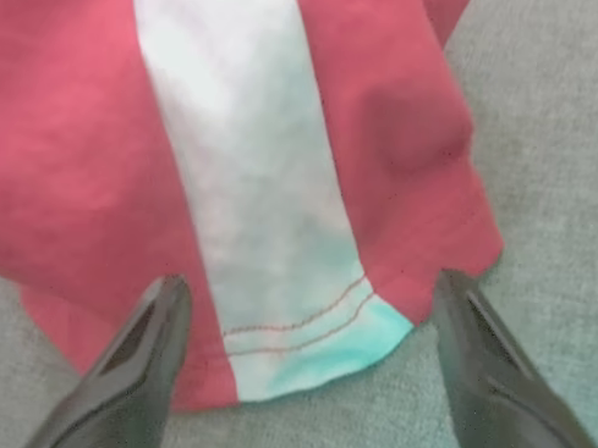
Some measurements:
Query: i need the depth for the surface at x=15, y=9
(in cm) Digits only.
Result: 13.0
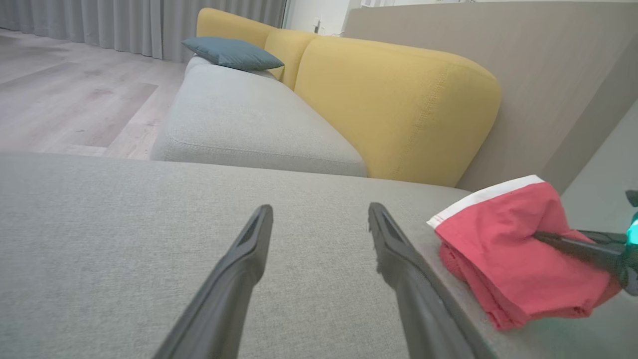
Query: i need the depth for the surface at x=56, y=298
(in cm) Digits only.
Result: 16.2
